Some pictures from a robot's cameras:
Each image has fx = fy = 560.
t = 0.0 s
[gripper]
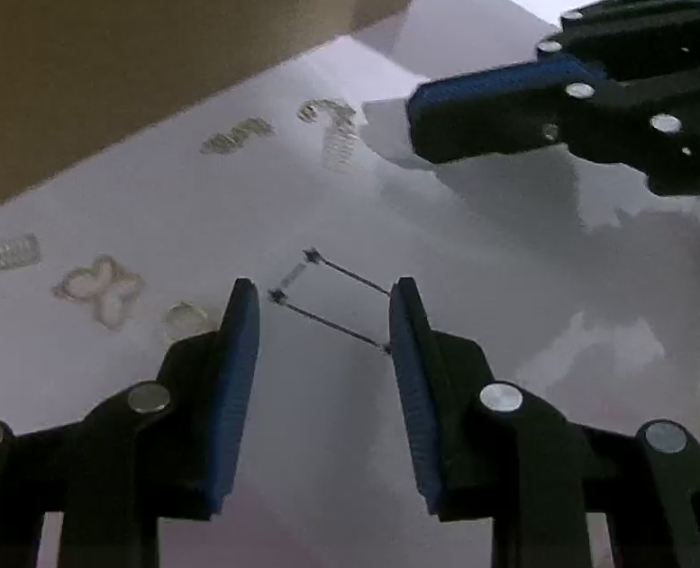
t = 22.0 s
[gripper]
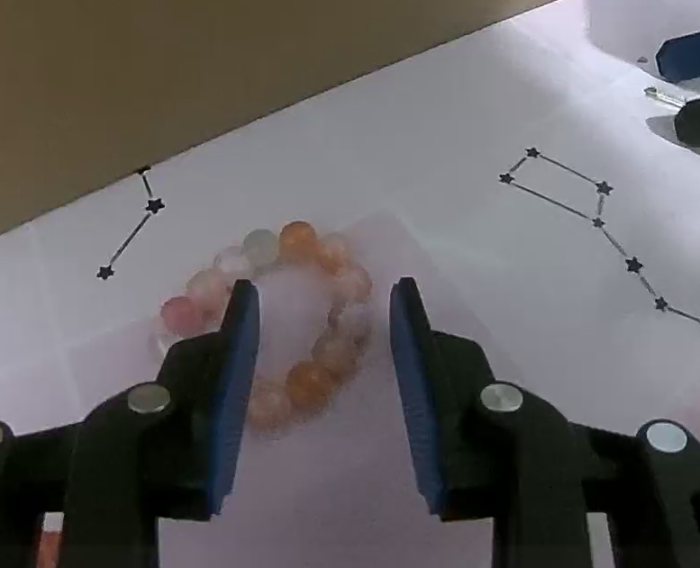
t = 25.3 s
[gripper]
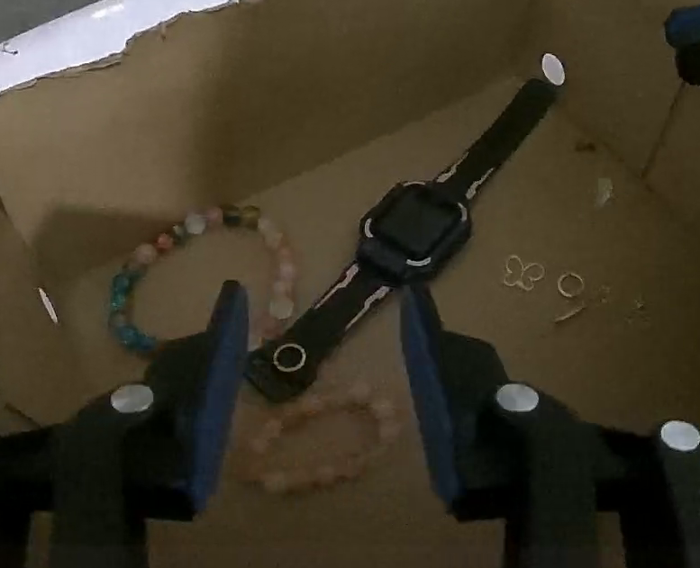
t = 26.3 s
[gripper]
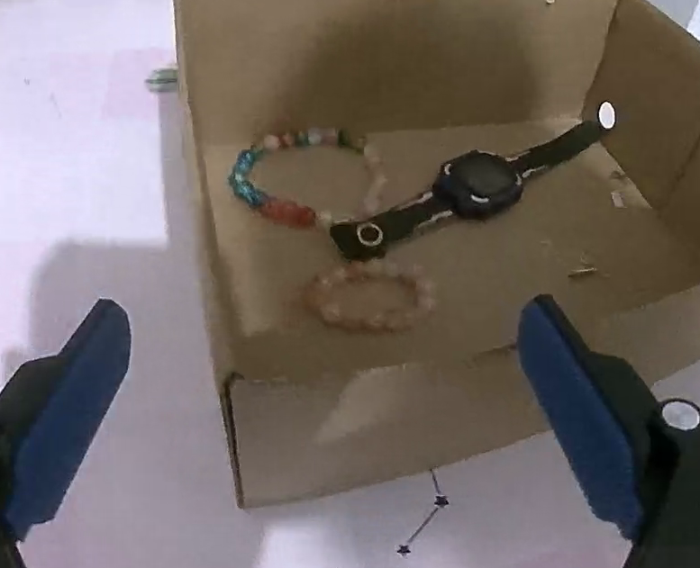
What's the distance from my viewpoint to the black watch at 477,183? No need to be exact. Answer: about 30 cm
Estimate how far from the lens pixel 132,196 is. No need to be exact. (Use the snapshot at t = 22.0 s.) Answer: about 15 cm
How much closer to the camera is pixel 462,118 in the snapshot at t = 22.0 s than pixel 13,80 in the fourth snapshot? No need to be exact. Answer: 16 cm
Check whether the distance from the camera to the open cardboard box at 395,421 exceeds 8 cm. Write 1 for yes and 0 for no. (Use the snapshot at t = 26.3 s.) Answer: 1
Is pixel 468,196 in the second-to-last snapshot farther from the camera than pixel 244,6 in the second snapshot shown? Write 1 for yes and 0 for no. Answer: 1
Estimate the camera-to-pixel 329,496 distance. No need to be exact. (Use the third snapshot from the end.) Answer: about 11 cm
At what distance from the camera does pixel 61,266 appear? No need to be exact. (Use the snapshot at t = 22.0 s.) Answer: about 14 cm
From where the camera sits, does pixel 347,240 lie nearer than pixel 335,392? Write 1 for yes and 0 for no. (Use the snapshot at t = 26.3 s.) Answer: 0
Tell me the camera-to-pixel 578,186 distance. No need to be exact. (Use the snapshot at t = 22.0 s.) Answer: about 15 cm
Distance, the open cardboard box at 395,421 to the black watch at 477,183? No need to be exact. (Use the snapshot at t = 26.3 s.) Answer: about 19 cm
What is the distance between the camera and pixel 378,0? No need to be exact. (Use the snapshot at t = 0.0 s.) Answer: about 18 cm
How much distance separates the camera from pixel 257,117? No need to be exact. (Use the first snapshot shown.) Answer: about 16 cm
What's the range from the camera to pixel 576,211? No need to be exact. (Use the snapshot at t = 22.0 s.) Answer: about 15 cm
